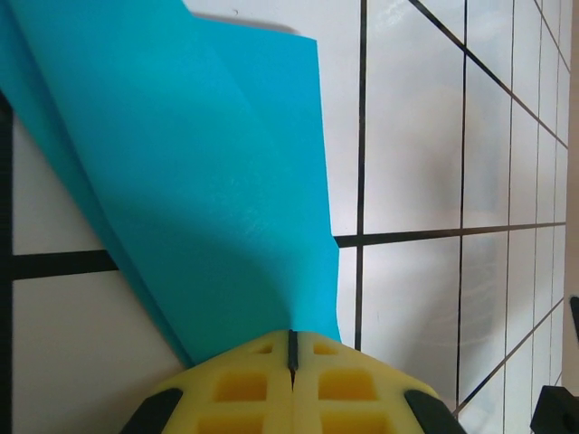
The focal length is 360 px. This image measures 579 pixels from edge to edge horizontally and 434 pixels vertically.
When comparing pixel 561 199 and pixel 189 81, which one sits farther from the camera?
pixel 561 199

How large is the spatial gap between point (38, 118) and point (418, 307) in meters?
0.153

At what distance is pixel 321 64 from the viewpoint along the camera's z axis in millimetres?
109

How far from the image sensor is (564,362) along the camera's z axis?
49.5 centimetres

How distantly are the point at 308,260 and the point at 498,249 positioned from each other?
0.208 metres

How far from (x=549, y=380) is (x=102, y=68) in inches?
20.74

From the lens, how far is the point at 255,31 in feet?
0.285

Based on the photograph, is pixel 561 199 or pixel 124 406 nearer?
pixel 124 406

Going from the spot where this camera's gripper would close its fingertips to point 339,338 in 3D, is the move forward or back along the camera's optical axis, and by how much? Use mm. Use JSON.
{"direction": "forward", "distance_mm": 21}

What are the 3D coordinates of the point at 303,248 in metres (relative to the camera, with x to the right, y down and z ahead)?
(0.004, 0.008, 0.098)

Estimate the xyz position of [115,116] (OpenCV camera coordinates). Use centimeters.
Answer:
(-3.1, -1.9, 6.4)

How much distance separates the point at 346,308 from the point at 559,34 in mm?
478

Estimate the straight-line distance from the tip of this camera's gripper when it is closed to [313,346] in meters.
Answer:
0.013

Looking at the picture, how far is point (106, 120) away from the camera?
63mm

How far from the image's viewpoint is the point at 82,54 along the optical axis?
0.060 meters

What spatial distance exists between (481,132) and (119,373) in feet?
0.752

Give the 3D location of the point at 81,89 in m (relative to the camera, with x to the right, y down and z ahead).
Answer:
(-0.035, -0.022, 0.060)

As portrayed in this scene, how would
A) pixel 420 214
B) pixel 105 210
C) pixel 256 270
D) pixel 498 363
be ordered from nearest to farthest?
pixel 105 210, pixel 256 270, pixel 420 214, pixel 498 363

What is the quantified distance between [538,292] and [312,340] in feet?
1.214

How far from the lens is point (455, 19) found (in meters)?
0.184

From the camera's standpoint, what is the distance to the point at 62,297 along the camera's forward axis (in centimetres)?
6.1

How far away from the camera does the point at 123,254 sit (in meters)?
0.067

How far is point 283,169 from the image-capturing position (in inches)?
3.62

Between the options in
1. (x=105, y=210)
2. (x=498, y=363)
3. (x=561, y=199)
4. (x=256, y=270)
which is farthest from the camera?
(x=561, y=199)

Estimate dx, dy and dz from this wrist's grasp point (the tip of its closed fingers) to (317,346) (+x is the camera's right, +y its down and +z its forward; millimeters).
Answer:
(5, -5, -12)

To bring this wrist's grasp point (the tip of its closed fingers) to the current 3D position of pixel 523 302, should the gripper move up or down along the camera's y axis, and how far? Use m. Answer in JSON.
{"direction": "down", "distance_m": 0.038}
